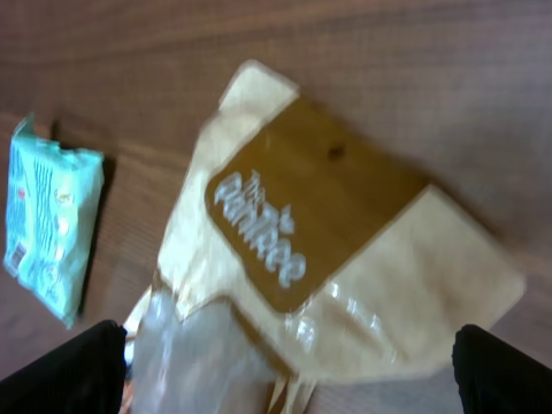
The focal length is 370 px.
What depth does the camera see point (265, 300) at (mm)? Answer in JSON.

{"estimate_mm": 122}

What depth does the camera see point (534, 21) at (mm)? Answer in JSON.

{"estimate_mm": 125}

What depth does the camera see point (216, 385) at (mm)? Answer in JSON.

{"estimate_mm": 152}

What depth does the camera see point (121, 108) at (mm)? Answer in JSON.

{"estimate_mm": 238}

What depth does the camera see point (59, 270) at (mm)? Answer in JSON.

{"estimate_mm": 248}

